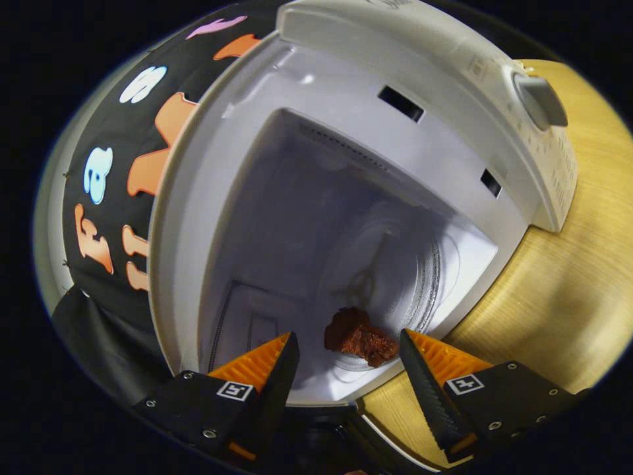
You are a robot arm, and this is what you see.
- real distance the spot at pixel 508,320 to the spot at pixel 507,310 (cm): 1.0
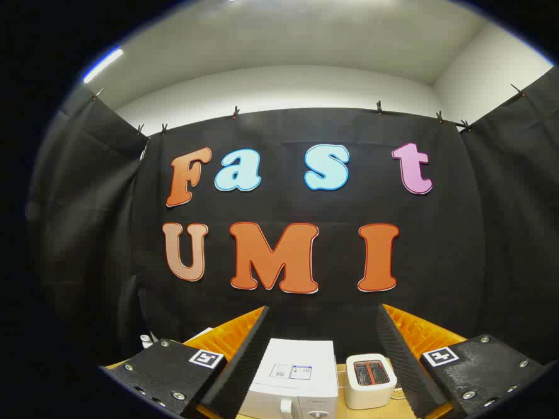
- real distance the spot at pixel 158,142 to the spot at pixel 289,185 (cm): 101.4
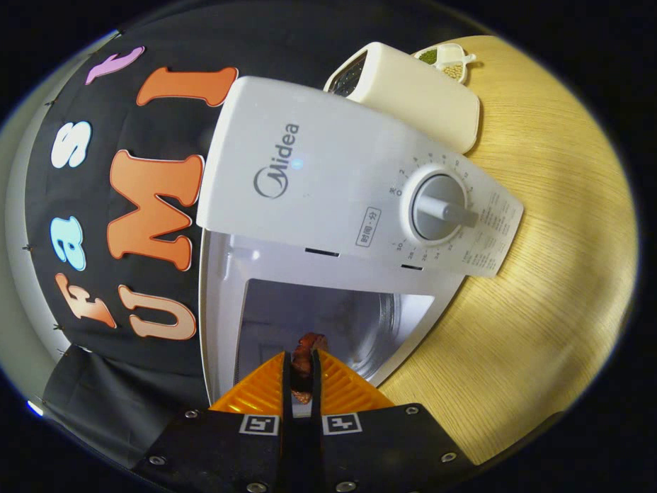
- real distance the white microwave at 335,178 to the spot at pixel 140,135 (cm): 65.0
